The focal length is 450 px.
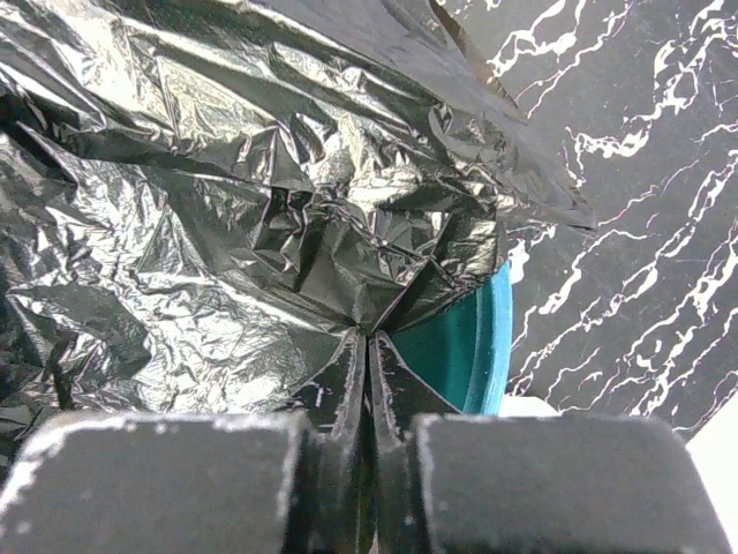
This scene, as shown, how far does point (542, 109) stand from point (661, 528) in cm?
41.7

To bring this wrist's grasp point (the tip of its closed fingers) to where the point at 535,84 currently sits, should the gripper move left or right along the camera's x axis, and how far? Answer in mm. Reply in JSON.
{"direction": "right", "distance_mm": 142}

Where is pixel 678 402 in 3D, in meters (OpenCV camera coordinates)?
(0.299, 0.118, 0.439)

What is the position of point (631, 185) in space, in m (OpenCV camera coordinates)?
(0.232, -0.087, 0.404)

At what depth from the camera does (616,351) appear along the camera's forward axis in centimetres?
42.7

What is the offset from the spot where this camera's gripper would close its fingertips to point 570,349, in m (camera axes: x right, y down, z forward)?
(0.188, 0.044, 0.276)

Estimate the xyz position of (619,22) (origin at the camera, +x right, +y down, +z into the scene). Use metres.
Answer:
(0.211, -0.222, 0.382)

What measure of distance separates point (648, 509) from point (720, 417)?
1.768ft

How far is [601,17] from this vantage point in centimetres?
38.1

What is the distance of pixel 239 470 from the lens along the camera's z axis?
0.113 ft

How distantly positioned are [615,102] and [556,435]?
1.453 feet

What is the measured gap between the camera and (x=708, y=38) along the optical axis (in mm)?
388

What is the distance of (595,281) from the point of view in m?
0.42

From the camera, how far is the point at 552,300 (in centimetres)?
41.7

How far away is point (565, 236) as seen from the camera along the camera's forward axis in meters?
0.41

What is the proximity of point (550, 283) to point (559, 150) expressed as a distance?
118 mm

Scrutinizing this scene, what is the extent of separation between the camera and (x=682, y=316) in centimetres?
42.5

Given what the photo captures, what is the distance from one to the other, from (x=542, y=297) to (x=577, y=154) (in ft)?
0.43

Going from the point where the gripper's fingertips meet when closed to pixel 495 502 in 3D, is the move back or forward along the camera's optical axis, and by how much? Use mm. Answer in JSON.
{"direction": "back", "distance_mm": 117}

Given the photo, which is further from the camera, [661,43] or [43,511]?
[661,43]

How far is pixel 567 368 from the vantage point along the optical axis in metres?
0.43

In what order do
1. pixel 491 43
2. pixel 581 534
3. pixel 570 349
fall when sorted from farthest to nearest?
1. pixel 570 349
2. pixel 491 43
3. pixel 581 534

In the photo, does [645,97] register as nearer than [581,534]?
No

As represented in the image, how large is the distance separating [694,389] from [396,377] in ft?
1.52

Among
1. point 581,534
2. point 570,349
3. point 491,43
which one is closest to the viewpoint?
point 581,534

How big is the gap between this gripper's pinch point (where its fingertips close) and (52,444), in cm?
11.8

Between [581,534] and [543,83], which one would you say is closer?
[581,534]
